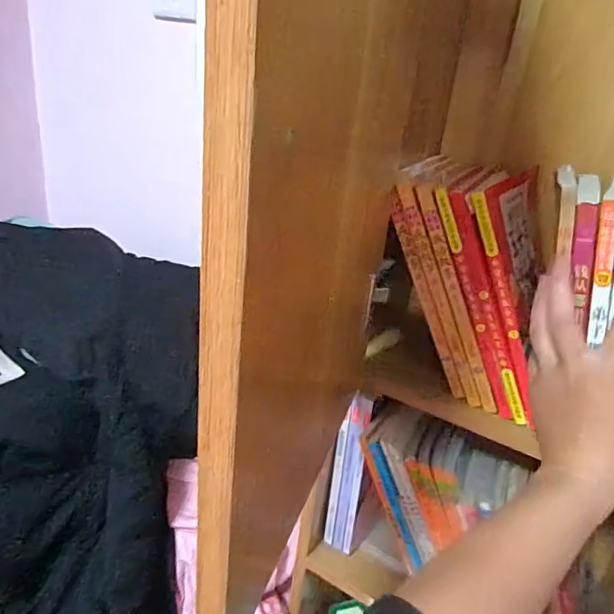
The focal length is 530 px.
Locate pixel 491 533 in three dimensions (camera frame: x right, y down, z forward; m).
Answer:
(0.113, 0.139, 0.322)

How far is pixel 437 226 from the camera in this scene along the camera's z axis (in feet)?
1.41

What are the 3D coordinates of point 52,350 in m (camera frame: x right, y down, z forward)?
(-0.295, 0.050, 0.609)

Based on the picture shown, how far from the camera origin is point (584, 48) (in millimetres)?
473

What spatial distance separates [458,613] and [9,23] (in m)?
1.01

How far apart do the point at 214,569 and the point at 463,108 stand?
0.48m

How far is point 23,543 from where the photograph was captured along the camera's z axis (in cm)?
55.2

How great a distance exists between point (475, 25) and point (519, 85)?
7.1cm

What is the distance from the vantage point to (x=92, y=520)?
22.84 inches

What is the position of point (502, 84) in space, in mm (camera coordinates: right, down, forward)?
(190, -217, 511)

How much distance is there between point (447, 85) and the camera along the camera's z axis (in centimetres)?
52.4

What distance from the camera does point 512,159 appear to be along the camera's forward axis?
0.53 m

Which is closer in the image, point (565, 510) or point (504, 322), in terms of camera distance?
point (565, 510)

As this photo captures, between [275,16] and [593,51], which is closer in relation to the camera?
[275,16]

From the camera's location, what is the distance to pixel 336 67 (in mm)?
246

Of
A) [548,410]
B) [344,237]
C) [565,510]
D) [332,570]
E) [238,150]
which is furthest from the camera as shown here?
[332,570]

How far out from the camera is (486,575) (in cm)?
30.5

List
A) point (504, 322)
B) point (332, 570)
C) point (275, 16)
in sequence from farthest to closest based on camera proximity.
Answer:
1. point (332, 570)
2. point (504, 322)
3. point (275, 16)

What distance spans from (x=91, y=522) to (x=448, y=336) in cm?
43.6

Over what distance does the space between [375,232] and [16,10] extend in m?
0.82

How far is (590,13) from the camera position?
0.46 m

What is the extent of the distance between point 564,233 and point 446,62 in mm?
229
